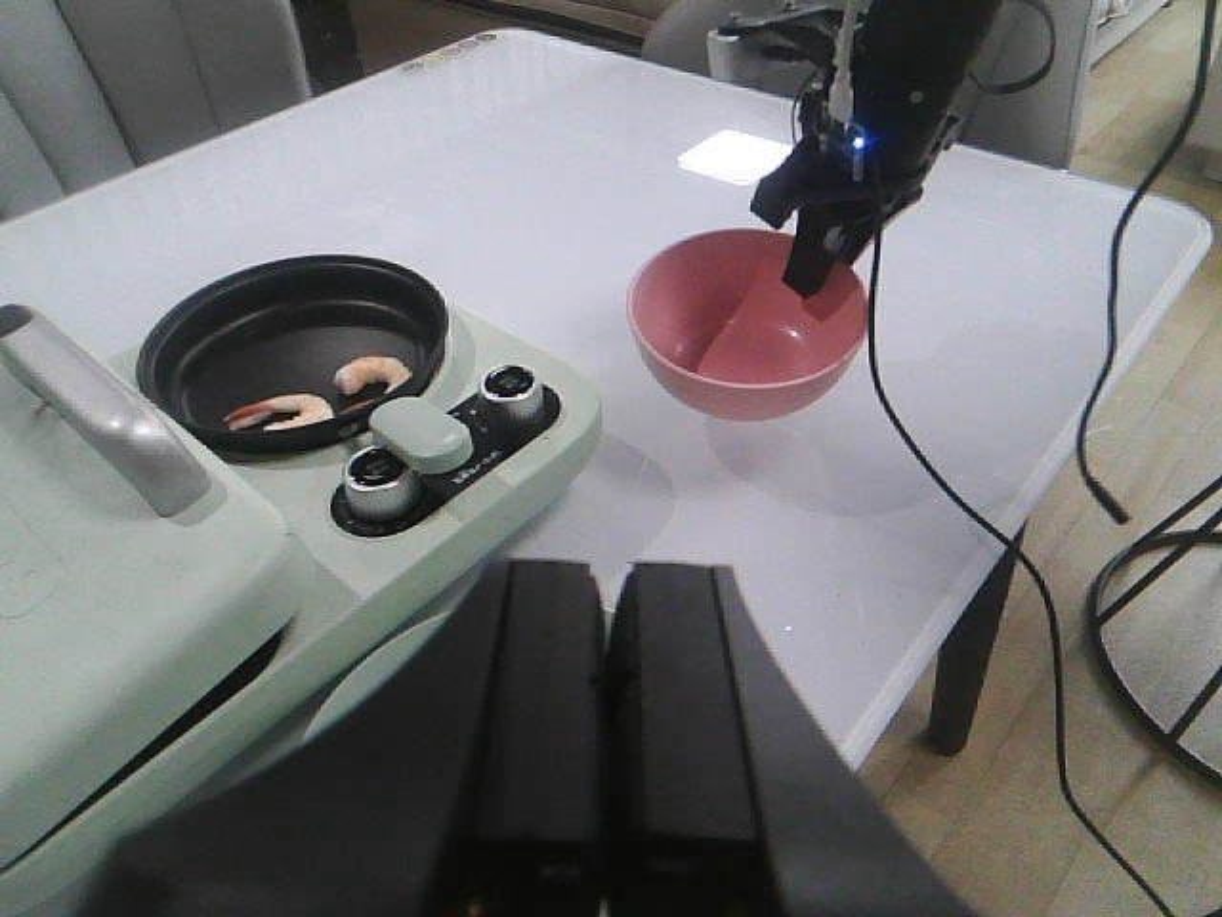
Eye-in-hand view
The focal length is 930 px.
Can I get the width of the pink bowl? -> Around 13.2cm.
